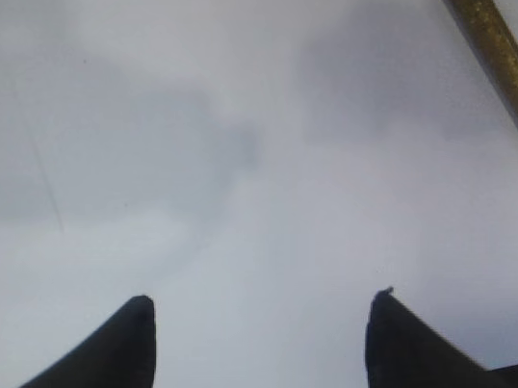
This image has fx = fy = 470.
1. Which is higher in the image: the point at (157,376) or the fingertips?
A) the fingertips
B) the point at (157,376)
A
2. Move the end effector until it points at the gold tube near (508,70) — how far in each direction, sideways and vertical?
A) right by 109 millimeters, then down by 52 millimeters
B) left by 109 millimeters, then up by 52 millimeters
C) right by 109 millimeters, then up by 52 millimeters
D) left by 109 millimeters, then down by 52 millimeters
C
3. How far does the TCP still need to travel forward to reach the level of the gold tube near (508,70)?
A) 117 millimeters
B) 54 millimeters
A
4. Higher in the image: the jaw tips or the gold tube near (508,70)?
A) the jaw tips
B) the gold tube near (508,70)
B
